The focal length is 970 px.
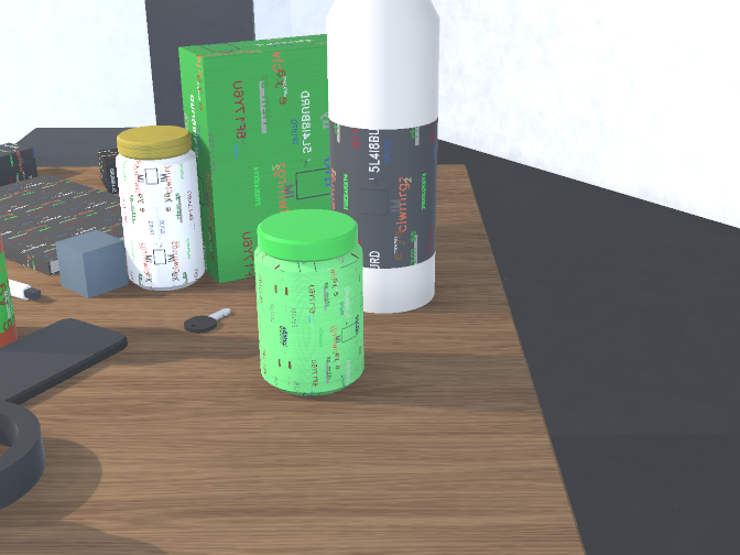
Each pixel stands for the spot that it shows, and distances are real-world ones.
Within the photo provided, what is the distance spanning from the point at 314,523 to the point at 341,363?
14.7 centimetres

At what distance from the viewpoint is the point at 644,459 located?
5.961 feet

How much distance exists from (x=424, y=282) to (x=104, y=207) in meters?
0.390

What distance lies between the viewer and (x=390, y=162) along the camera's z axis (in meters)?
0.755

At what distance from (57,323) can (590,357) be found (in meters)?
1.616

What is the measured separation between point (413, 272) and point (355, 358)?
14.0cm

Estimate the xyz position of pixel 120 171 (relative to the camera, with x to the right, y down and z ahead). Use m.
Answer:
(-0.208, -0.089, 0.815)

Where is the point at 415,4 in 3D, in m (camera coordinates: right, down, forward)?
(0.034, -0.203, 0.724)

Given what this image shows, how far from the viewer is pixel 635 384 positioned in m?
2.080

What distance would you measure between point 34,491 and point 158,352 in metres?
0.182

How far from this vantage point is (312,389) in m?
0.671

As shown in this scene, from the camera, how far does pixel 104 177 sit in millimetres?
1123

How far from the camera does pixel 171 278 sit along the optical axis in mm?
842

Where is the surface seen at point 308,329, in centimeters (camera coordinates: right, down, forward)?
(-4.1, 3.5, 65.3)

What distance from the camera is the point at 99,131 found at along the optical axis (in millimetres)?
2404

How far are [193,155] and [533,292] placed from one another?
1807mm

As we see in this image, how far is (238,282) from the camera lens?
2.845 ft

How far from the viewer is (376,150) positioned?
2.465ft

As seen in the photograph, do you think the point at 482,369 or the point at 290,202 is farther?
the point at 290,202
